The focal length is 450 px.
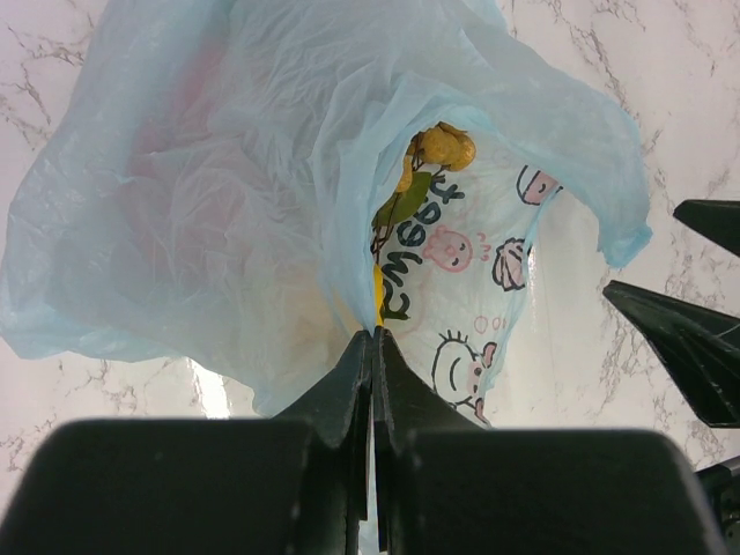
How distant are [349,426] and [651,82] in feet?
1.516

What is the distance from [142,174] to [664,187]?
1.444ft

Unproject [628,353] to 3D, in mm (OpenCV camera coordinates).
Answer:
(242, 71, 433)

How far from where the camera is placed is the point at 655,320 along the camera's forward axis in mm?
218

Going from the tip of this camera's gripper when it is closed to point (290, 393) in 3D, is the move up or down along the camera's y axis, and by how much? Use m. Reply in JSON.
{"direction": "down", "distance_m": 0.054}

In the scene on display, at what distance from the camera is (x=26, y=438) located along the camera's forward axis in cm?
30.8

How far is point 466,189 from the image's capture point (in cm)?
36.2

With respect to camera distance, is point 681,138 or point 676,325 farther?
point 681,138

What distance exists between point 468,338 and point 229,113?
0.746ft

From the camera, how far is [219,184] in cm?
28.5

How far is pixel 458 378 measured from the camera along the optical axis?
0.337 metres

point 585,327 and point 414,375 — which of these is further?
point 585,327

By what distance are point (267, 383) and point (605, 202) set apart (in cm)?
23.4

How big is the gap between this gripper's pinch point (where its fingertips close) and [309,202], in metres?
0.148

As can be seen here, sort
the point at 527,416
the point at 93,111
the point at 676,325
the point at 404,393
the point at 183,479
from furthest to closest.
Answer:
the point at 527,416 > the point at 93,111 > the point at 676,325 > the point at 404,393 > the point at 183,479

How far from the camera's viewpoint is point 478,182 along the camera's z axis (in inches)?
14.21

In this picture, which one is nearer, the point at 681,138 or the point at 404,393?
the point at 404,393

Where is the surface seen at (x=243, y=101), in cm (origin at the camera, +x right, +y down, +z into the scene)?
(-8.4, -11.2, 28.3)

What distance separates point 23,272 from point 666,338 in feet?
1.180

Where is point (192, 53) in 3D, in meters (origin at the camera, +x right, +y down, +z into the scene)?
(-0.115, -0.141, 0.280)

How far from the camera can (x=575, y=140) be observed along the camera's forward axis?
25.2cm

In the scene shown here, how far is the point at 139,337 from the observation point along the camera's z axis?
0.959 ft

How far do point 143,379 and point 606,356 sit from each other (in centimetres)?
39.9

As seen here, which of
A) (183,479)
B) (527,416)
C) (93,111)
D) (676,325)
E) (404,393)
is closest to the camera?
(183,479)

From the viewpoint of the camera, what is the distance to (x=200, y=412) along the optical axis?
33.5 cm

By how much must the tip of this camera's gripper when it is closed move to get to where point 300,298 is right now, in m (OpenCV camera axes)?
(-0.047, -0.006, 0.138)

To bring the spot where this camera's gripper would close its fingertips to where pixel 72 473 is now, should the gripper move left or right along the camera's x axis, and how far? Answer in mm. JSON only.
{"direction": "left", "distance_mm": 20}
